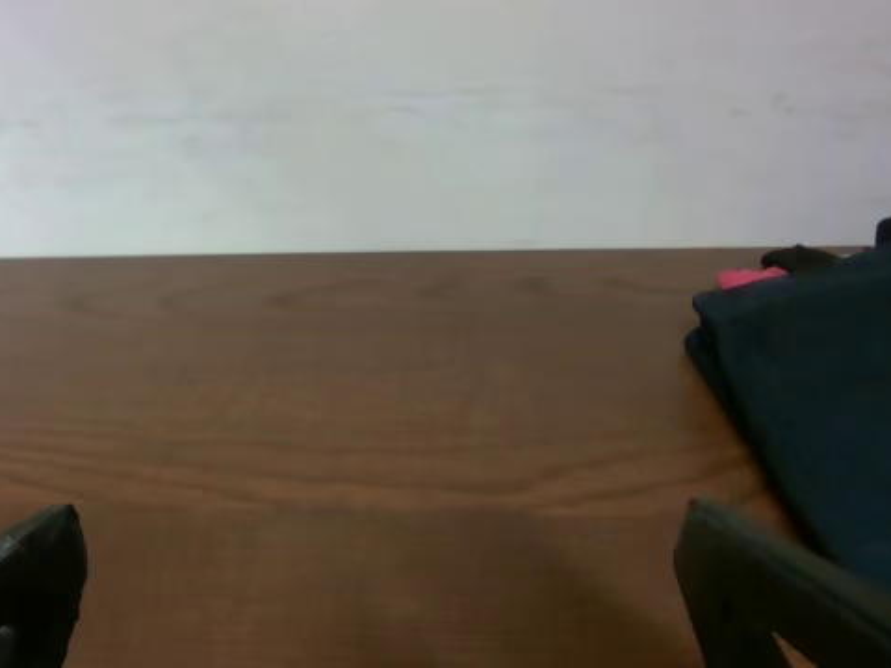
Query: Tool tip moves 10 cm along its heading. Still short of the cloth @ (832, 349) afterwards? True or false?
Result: true
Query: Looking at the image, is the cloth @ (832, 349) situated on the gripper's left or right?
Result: right
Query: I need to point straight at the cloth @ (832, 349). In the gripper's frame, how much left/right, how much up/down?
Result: right: 26.2 cm, then down: 8.1 cm
